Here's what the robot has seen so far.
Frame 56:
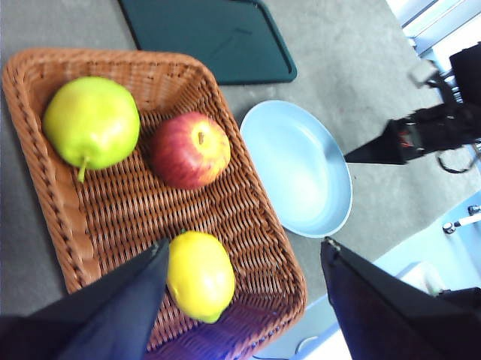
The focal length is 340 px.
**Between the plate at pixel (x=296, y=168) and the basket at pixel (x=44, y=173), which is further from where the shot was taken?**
plate

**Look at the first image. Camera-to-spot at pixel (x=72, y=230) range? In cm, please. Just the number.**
24.2

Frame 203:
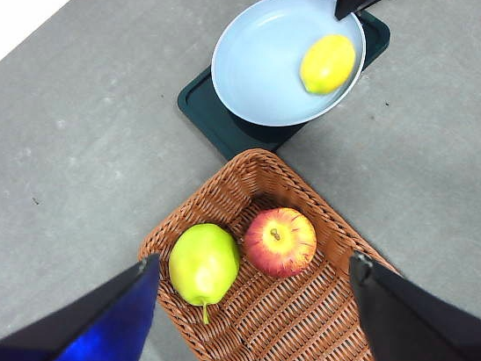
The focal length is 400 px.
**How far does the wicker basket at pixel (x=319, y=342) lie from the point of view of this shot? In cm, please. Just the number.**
41.5

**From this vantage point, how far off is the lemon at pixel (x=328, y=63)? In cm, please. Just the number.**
48.4

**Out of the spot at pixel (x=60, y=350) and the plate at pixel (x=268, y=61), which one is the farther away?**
plate at pixel (x=268, y=61)

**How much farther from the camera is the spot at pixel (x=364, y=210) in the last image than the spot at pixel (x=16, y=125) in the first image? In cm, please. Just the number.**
20.7

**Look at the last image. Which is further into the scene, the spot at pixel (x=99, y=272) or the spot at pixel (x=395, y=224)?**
spot at pixel (x=99, y=272)

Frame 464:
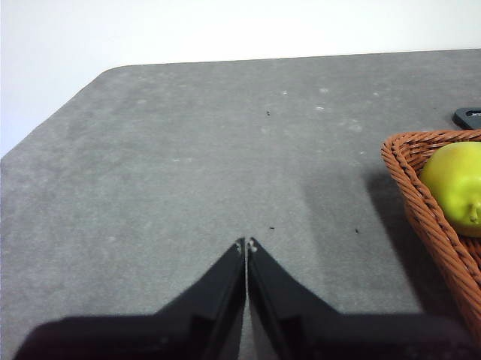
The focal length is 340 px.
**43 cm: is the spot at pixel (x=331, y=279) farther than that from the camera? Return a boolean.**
false

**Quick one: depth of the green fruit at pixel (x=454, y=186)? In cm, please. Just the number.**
23.0

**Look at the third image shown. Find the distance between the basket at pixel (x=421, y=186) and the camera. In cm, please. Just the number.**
23.4

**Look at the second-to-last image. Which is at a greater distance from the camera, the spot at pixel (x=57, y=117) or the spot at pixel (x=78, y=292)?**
spot at pixel (x=57, y=117)

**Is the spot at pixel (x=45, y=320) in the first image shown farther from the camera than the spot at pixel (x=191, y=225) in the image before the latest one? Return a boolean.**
false

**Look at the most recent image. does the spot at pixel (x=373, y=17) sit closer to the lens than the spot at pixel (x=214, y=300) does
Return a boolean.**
false

